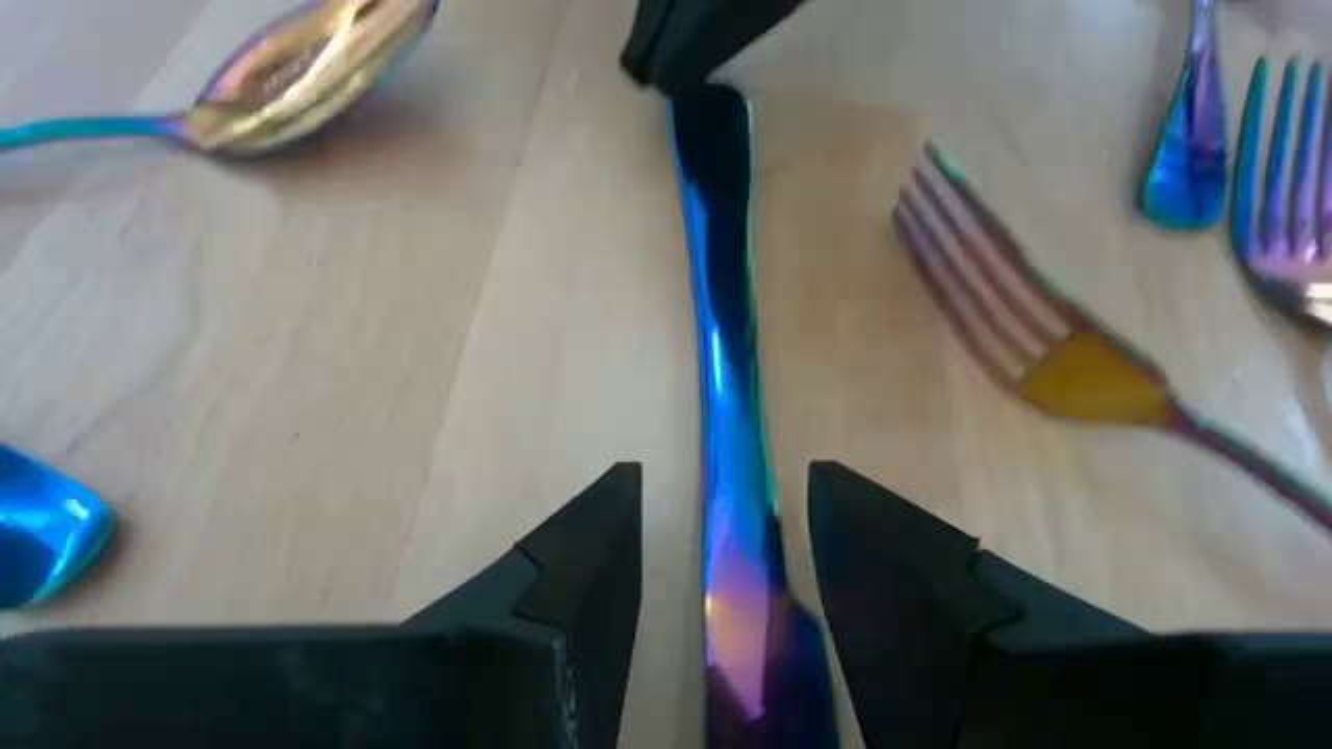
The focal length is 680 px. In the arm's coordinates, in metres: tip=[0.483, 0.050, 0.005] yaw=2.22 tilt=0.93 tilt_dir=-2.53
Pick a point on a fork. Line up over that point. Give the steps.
Fork: at (1043, 356)
Going straight down, the gripper lands at: (734, 498)
Offset right in the image: about 0.056 m
Offset up in the image: about 0.025 m
Image right, in the arm's axes = (cos(yaw), sin(yaw)) = (cos(2.22), sin(2.22)) = (-0.605, 0.797)
Image up, in the arm's axes = (-sin(yaw), cos(yaw)) = (-0.797, -0.605)
Move = offset right * image right + offset up * image up = 0.056 * (-0.605, 0.797) + 0.025 * (-0.797, -0.605) = (-0.054, 0.030) m
New position = tip + move = (0.483, 0.050) + (-0.054, 0.030) = (0.429, 0.080) m
Length of the move = sqrt((-0.054)^2 + 0.030^2) = 0.062 m
Lined up before the move (within 0.02 m)? 0.062 >= 0.02, so no
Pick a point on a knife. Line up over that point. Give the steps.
Knife: at (716, 356)
Going straight down, the gripper lands at: (734, 498)
Offset right in the image: about -0.002 m
Offset up in the image: about 0.027 m
Image right, in the arm's axes = (cos(yaw), sin(yaw)) = (cos(2.22), sin(2.22)) = (-0.605, 0.797)
Image up, in the arm's axes = (-sin(yaw), cos(yaw)) = (-0.797, -0.605)
Move = offset right * image right + offset up * image up = -0.002 * (-0.605, 0.797) + 0.027 * (-0.797, -0.605) = (-0.020, -0.018) m
New position = tip + move = (0.483, 0.050) + (-0.020, -0.018) = (0.463, 0.032) m
Length of the move = sqrt((-0.020)^2 + (-0.018)^2) = 0.027 m
Lined up before the move (within 0.02 m)? 0.027 >= 0.02, so no
